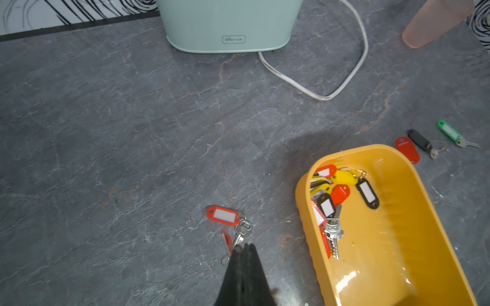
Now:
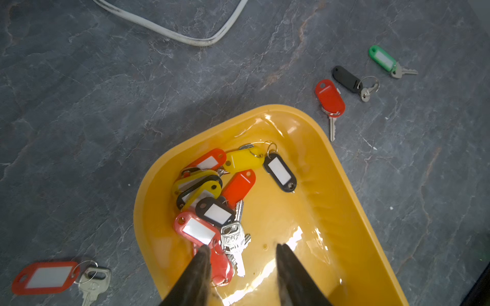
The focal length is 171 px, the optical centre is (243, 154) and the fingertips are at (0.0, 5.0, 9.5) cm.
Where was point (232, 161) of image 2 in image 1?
[336, 176]
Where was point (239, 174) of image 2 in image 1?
[338, 186]
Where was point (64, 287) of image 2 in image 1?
[234, 223]
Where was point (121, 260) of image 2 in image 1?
[259, 221]
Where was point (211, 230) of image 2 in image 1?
[321, 217]
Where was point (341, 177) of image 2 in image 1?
[426, 201]
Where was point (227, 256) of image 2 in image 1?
[327, 240]
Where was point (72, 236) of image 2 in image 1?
[235, 196]
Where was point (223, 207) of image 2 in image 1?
[332, 204]
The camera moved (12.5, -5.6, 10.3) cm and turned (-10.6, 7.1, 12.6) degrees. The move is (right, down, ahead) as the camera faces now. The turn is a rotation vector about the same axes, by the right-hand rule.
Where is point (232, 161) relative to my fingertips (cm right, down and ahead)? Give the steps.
Match in image 1: (336, 176)
Lens distortion: small
With the camera's turn undone = (336, 176) rotated by (10.6, -7.1, -12.6) degrees = (310, 127)
Parallax in x = 310 − 232 = 78 px
Pixels from centre = 310 − 243 = 67 px
Depth = (focal length × move right − pixels from centre × move ahead) ÷ parallax = (171 × 12.5 − 67 × 10.3) ÷ 78 = (2137.5 − 690.1) ÷ 78 = 1447.4 ÷ 78 = 18.6 cm
Right of the camera = (x − centre x) × depth ÷ focal length = (232 − 243) × 18.6 ÷ 171 = -1.2 cm
Down from the camera = (y − centre y) × depth ÷ focal length = (161 − 154) × 18.6 ÷ 171 = 0.8 cm
From the fingertips = (right, down, depth) − fingertips = (-1.2, 0.8, 18.6) − (0.0, 5.0, 9.5) = (-1.2, -4.2, 9.1) cm
Between the fingers? no
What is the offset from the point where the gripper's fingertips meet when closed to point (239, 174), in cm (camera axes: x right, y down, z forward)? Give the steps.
Match in image 1: (338, 186)
Lens distortion: small
With the camera's turn undone = (338, 186) rotated by (10.6, -7.1, -12.6) degrees = (312, 136)
Parallax in x = 312 − 239 = 73 px
Pixels from centre = 312 − 243 = 69 px
Depth = (focal length × move right − pixels from centre × move ahead) ÷ parallax = (171 × 12.5 − 69 × 10.3) ÷ 73 = (2137.5 − 710.7) ÷ 73 = 1426.8 ÷ 73 = 19.5 cm
Right of the camera ≈ -0.5 cm
Down from the camera ≈ 2.1 cm
From the fingertips = (right, down, depth) − fingertips = (-0.5, 2.1, 19.5) − (0.0, 5.0, 9.5) = (-0.5, -2.9, 10.0) cm
Between the fingers? no
